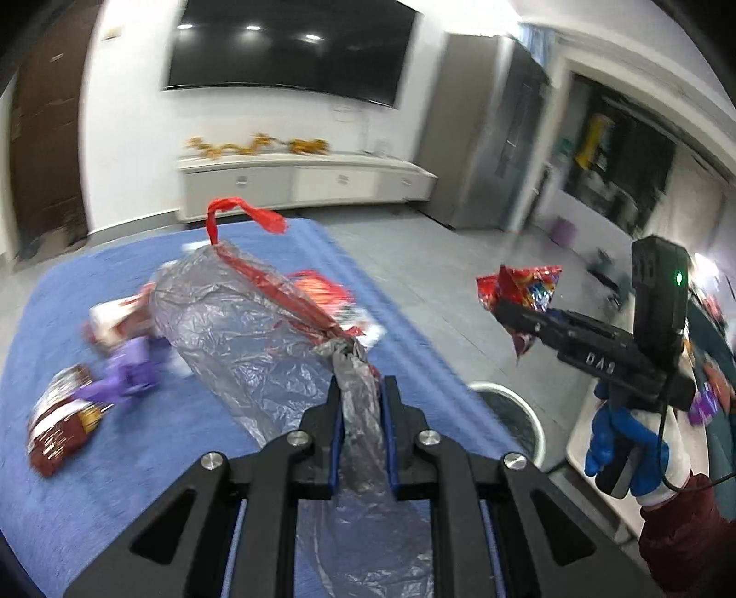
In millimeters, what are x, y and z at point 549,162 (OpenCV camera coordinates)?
(2385, -1909, 2701)

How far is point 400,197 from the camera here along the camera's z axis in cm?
202.1

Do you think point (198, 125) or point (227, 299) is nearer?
point (227, 299)

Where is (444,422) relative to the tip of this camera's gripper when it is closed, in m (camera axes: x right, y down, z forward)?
(0.078, 0.076, 0.125)

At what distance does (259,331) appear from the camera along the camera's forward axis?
0.131 m

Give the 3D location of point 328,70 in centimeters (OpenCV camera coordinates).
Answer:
(-22.1, -145.8, 124.3)

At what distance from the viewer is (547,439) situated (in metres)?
0.789

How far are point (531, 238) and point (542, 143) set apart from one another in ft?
3.737

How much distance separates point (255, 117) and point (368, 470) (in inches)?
70.06

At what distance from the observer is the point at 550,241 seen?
312.6 centimetres

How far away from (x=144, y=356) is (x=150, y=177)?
154.4 centimetres

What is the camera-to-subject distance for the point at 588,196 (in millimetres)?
2860

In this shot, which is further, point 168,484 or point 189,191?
point 189,191

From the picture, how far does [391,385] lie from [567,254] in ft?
12.725

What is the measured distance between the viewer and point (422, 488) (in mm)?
67

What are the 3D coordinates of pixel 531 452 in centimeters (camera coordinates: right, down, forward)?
(37.0, 31.4, 48.8)

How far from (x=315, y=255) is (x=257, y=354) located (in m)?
0.335

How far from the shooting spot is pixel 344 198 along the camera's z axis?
173.2 cm

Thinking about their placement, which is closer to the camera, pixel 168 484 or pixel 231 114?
pixel 168 484

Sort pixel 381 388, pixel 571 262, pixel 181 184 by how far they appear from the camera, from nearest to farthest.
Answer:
pixel 381 388, pixel 181 184, pixel 571 262

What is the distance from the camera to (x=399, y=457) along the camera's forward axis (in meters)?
0.076

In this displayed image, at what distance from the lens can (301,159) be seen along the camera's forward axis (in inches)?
54.68

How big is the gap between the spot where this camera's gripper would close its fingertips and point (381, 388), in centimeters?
1.8

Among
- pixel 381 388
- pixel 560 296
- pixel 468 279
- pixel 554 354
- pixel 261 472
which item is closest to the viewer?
pixel 261 472

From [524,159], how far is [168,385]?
117.34 inches

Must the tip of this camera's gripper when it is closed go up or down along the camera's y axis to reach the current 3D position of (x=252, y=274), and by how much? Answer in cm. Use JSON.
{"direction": "up", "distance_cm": 5.4}

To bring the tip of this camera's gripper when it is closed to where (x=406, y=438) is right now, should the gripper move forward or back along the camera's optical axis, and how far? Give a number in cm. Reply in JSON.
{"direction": "back", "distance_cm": 4.6}
